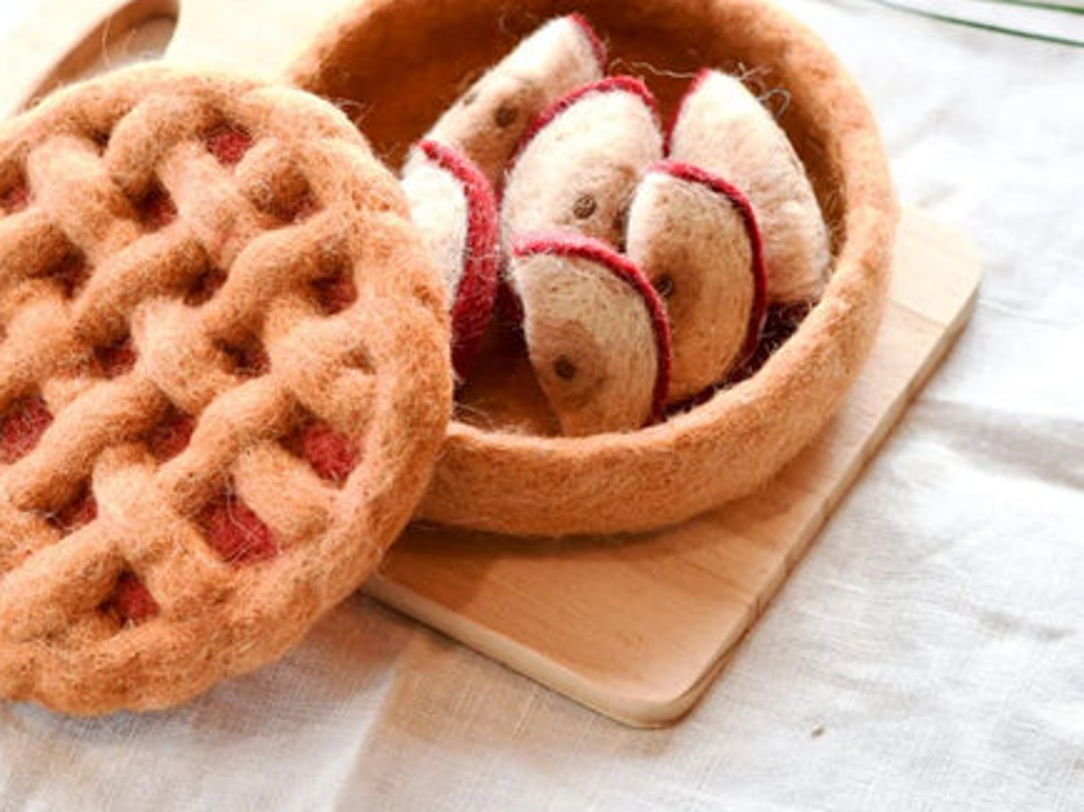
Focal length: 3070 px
1. Measure the width of the felt apple slice at x=700, y=271 from the image. Answer in centimeters. No need to be exact.
3 centimetres
2. What's the camera's distance to the brown felt pie shell at x=146, y=388?
[1] 70 centimetres
[2] 34 centimetres
[3] 145 centimetres
[4] 16 centimetres
1
3. How far does the felt pie crust bowl at x=660, y=48 lie from the point of view of this shot?
[1] 42 centimetres
[2] 150 centimetres
[3] 80 centimetres
[4] 282 centimetres
3
